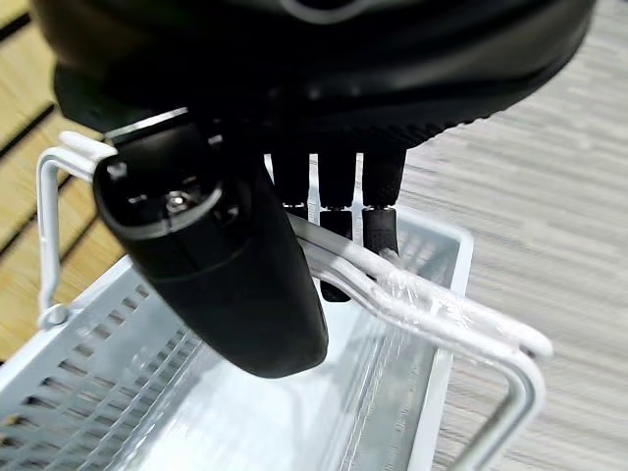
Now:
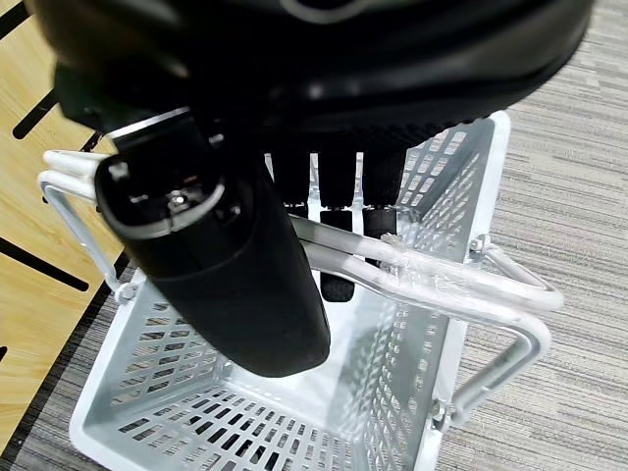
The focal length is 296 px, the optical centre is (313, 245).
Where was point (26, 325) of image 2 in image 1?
out of view
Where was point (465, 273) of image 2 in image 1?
moved
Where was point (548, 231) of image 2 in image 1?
[538, 305]
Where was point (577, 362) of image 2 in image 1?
[570, 461]
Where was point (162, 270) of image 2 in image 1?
on the gripper
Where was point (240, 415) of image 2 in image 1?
out of view
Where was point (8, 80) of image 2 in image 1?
out of view
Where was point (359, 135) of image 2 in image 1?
on the gripper
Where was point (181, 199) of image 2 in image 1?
moved
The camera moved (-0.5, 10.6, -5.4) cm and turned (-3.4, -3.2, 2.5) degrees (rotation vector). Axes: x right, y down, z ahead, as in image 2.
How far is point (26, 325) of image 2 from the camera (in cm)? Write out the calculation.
Match in image 1: out of view, so can't triangulate
Depth ≈ 44.1 cm
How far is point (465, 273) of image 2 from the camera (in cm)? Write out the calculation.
Match in image 1: it moved, so can't triangulate
Depth ≈ 9.3 cm
